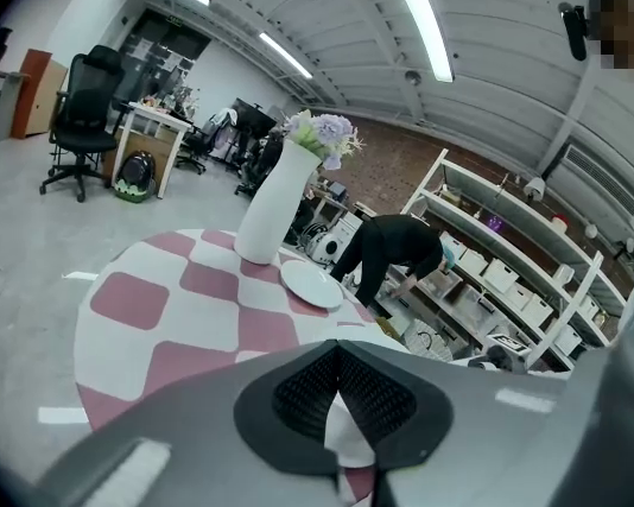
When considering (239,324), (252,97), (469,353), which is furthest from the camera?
(252,97)

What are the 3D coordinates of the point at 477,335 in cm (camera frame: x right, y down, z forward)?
(134.5, 70.1, 109.1)

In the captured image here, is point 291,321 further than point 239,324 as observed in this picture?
Yes

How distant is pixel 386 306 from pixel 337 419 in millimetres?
1876

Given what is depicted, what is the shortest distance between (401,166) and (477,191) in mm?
1295

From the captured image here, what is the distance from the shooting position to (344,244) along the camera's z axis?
236.0cm

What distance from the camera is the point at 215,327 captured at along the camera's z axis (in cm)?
19.3

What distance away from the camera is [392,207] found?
255.3cm

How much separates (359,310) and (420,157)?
115.37 inches

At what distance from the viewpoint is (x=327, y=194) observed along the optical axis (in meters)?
2.580

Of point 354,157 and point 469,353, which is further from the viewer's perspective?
point 354,157

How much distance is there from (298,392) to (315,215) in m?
2.695

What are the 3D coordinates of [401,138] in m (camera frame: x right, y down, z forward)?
(1.400, -1.975, 2.538)

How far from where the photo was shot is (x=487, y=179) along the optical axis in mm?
1701

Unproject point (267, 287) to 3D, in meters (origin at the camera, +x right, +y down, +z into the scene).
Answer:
(-0.087, 0.060, 0.311)

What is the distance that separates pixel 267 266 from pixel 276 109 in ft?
17.718

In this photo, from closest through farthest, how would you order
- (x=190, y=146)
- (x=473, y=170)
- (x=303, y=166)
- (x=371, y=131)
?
1. (x=303, y=166)
2. (x=473, y=170)
3. (x=190, y=146)
4. (x=371, y=131)

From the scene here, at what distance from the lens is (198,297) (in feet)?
0.699

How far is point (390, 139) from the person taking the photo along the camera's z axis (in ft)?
8.779

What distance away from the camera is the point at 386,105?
272.7 centimetres

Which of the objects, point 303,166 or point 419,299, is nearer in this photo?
point 303,166

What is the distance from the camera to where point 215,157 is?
3.927 m

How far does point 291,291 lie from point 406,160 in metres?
3.010
